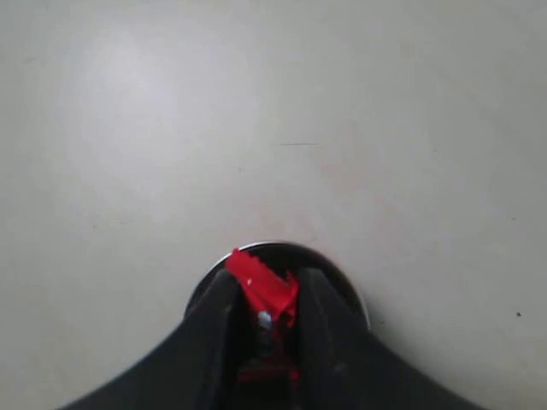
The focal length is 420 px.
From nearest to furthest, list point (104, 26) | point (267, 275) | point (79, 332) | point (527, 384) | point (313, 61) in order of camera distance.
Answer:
point (267, 275)
point (527, 384)
point (79, 332)
point (313, 61)
point (104, 26)

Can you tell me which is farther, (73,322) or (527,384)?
(73,322)

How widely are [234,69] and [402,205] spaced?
132mm

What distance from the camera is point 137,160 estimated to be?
259 millimetres

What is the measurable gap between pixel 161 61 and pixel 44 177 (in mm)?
103

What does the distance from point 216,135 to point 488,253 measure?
0.16 meters

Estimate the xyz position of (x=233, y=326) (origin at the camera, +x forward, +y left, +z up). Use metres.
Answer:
(0.093, 0.008, -0.031)

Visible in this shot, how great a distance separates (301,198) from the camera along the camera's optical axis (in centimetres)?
23.9

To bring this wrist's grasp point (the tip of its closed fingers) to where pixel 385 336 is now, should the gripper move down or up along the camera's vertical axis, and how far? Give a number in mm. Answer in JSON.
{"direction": "down", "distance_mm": 44}

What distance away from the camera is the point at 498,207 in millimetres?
223

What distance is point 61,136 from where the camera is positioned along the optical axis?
27.0 cm

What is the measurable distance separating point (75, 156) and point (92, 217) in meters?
0.04

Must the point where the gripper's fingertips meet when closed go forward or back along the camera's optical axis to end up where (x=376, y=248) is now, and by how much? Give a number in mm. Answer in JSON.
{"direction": "forward", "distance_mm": 106}

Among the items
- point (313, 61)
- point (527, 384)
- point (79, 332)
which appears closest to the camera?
point (527, 384)

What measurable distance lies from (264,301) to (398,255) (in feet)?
0.46

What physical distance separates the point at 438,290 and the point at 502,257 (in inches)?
1.45

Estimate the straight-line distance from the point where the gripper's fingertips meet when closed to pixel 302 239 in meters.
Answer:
0.11

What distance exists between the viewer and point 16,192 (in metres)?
0.26

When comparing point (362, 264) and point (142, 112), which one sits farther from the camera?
point (142, 112)

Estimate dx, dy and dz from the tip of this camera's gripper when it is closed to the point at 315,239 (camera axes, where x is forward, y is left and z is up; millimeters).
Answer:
(111, -25, 3)

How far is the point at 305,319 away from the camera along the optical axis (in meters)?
0.10

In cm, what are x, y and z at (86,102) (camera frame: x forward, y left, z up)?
(27.4, 12.0, 5.5)

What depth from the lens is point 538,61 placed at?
24.0 centimetres

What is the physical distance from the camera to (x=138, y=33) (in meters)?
0.28

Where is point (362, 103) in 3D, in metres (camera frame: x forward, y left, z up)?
(0.248, -0.053, 0.049)

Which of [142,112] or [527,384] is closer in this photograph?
[527,384]

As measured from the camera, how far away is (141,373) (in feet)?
0.22
